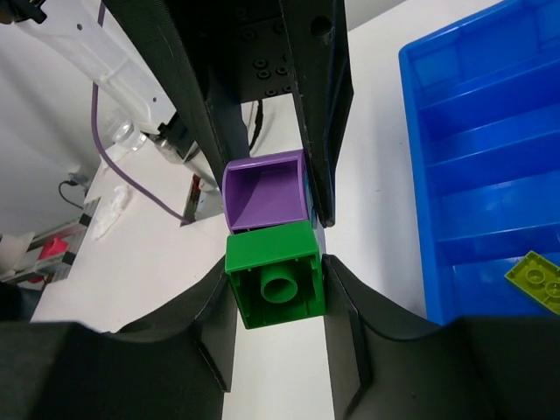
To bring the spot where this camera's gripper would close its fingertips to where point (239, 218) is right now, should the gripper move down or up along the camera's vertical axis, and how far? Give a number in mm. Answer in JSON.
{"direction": "up", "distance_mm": 20}

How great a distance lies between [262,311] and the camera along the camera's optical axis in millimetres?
138

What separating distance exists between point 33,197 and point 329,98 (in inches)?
63.52

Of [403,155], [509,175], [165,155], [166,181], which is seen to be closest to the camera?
[509,175]

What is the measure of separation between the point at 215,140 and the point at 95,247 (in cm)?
79.1

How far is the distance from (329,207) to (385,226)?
0.901ft

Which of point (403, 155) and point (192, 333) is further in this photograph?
point (403, 155)

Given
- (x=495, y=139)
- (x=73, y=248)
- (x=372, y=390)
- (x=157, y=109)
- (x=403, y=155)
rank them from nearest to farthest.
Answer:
(x=372, y=390), (x=495, y=139), (x=403, y=155), (x=157, y=109), (x=73, y=248)

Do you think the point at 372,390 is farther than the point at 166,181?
No

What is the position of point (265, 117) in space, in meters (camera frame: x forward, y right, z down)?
(0.674, -0.041, -0.189)

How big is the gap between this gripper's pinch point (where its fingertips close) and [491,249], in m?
0.238

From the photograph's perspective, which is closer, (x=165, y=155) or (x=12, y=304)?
(x=165, y=155)

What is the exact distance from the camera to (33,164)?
124.8cm

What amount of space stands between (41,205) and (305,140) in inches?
64.23

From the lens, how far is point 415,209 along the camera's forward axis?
39.8 cm

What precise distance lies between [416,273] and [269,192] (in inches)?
10.67

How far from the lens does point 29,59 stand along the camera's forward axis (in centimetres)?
95.6

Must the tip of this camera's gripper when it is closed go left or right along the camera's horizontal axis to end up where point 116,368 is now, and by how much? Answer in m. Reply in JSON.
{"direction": "left", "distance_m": 0.019}

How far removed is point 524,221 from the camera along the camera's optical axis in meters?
0.322

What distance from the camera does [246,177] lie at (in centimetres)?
14.7

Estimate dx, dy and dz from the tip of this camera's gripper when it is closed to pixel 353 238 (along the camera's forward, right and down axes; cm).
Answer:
(27.6, 8.6, 0.8)

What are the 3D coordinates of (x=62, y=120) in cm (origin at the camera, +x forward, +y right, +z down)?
(112.3, -73.8, -31.0)

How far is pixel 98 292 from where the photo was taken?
0.700 m

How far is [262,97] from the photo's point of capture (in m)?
0.192

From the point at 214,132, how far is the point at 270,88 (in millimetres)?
59

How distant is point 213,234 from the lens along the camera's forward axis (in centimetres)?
57.7

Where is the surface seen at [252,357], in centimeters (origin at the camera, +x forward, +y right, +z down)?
(42.2, -4.2, 17.6)
